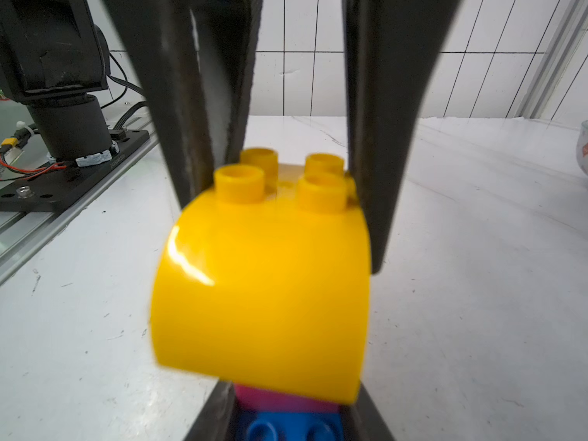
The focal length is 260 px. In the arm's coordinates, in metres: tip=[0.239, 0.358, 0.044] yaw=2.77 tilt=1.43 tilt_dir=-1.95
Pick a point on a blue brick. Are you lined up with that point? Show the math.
Blue brick: at (287, 438)
Going straight down, the gripper lands at: (288, 380)
Gap right in the picture ≈ -0.001 m
Gap up in the picture ≈ -0.022 m
Picture right, in the arm's axes = (cos(yaw), sin(yaw)) = (cos(2.77), sin(2.77)) = (-0.932, 0.363)
Picture up, in the arm's axes = (-sin(yaw), cos(yaw)) = (-0.363, -0.932)
Move = gap right × picture right + gap up × picture up = -0.001 × (-0.932, 0.363) + (-0.022) × (-0.363, -0.932) = (0.009, 0.020) m
New position = tip + move = (0.239, 0.358) + (0.009, 0.020) = (0.248, 0.378) m
Distance to move = √(0.009² + 0.020²) = 0.022 m
Lined up (within 0.02 m)? 0.022 ≥ 0.02, so no
